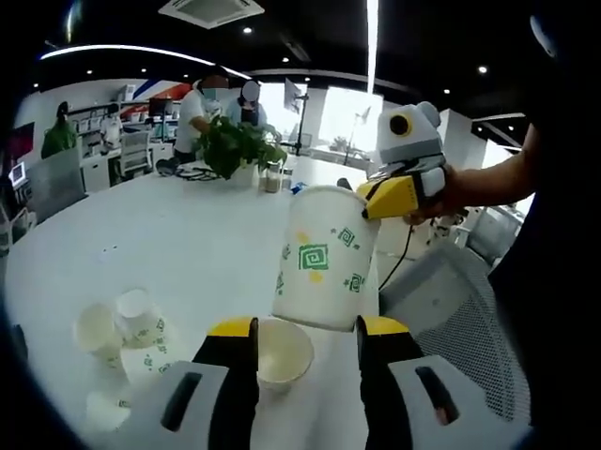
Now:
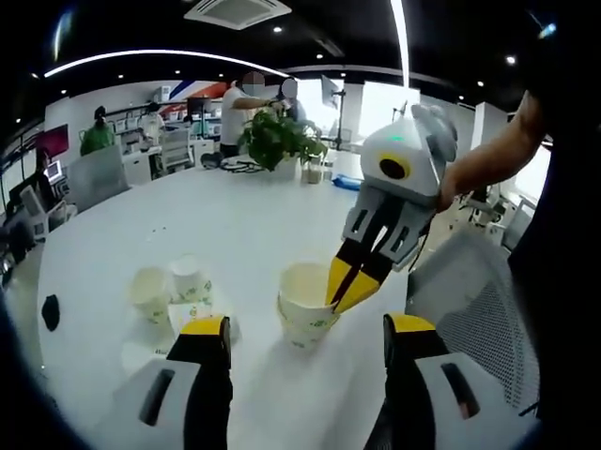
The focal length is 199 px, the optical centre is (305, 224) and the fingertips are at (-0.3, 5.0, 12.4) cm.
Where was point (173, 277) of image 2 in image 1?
[121, 318]
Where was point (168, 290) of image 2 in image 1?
[119, 330]
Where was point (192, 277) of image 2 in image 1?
[140, 319]
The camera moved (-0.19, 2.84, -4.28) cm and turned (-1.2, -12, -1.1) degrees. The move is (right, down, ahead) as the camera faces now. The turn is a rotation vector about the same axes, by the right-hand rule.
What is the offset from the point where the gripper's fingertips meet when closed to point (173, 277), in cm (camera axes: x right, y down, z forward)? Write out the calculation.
In image 1: (121, 318)
Lens distortion: too large to triangulate
Depth by eye ≈ 22.0 cm
Right of the camera ≈ -18.0 cm
Down from the camera ≈ 7.3 cm
From the fingertips = (right, down, depth) - fingertips = (-18.0, 7.3, 22.0) - (-0.3, 5.0, 12.4) = (-17.7, 2.3, 9.6) cm
If I closed now, would that point be between the fingertips? no
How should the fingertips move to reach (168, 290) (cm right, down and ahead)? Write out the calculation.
In image 1: (119, 330)
Lens distortion: too large to triangulate
Depth by eye ≈ 20.3 cm
Right of the camera ≈ -17.8 cm
Down from the camera ≈ 8.6 cm
From the fingertips = (right, down, depth) - fingertips = (-17.8, 8.6, 20.3) - (-0.3, 5.0, 12.4) = (-17.5, 3.6, 7.9) cm
If I closed now, would that point be between the fingertips? no
